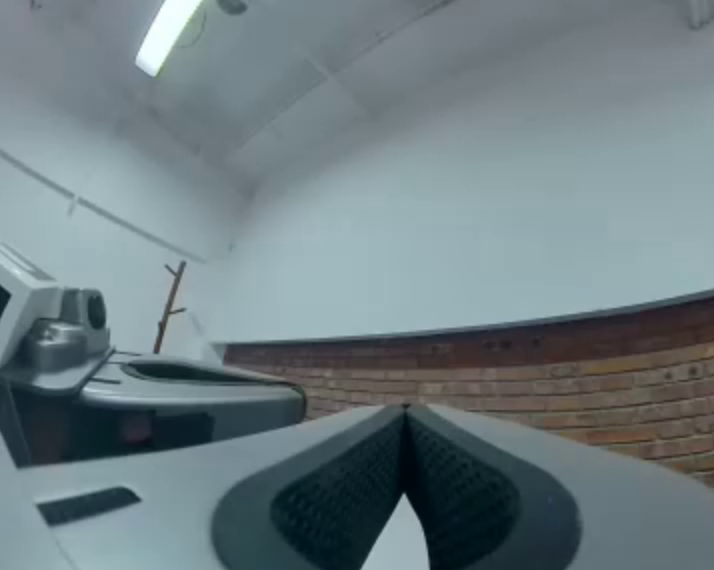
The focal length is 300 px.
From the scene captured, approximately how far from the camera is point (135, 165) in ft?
7.665

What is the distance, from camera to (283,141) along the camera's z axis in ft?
8.452

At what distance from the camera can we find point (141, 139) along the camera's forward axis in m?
2.370

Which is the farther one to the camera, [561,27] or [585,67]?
[561,27]

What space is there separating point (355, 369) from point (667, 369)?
4.523 ft

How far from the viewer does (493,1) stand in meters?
1.249

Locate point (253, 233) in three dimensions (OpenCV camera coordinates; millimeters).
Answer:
(-968, -470, 2797)

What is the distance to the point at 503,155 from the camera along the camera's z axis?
49.54 inches

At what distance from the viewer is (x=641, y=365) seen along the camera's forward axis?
2.463ft

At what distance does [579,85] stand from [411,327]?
1.454 metres

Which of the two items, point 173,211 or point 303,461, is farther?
point 173,211

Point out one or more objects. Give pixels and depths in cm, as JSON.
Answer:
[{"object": "thin wooden coat rack", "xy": [171, 299], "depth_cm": 161.5}]

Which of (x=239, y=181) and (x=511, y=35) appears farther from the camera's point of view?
(x=239, y=181)

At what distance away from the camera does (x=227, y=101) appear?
7.610 ft

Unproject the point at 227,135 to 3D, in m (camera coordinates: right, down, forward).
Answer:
(-1.271, -1.391, 2.675)

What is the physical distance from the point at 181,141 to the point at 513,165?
9.672ft

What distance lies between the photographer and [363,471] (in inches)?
3.34

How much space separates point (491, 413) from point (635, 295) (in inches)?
26.71
